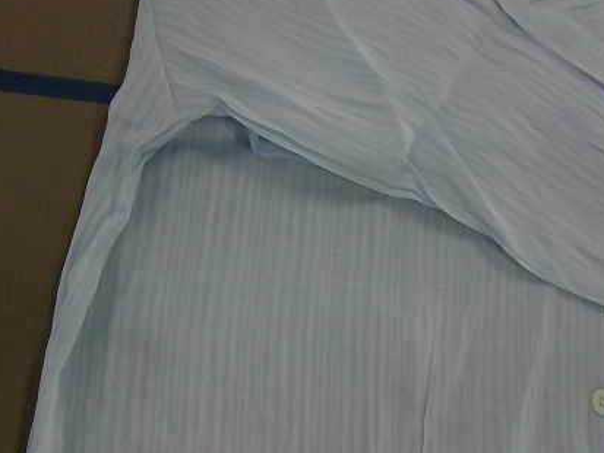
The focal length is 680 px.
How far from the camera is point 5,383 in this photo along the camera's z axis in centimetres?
26.2

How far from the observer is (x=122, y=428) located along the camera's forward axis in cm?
26.8

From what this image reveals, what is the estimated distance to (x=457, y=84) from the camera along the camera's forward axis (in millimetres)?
345

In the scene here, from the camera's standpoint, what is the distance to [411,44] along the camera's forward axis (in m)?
0.345

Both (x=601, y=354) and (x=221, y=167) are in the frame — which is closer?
(x=221, y=167)

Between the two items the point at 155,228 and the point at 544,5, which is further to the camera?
the point at 544,5

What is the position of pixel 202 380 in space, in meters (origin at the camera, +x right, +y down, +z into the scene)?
(-0.042, 0.065, 0.281)

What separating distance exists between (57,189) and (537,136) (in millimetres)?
232

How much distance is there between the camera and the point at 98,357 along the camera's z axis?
0.896 ft

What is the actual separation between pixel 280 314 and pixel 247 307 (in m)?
0.015

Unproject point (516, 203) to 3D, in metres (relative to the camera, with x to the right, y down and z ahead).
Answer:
(0.104, -0.011, 0.336)

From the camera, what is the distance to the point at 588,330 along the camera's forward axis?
1.082 ft

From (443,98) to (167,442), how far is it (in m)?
0.206

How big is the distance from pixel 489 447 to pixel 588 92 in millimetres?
190

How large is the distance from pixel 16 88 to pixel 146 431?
0.518 ft

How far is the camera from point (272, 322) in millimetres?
294

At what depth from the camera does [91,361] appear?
0.892 ft

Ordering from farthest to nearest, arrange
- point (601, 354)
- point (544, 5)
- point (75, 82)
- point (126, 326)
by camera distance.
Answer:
point (544, 5) → point (601, 354) → point (75, 82) → point (126, 326)

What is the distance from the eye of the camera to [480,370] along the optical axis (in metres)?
0.312

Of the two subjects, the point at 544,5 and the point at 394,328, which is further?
the point at 544,5

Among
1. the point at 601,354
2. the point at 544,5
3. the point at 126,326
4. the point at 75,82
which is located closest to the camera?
the point at 126,326

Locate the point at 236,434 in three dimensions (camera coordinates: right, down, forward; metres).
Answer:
(-0.027, 0.087, 0.278)

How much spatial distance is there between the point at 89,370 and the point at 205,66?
0.143 metres
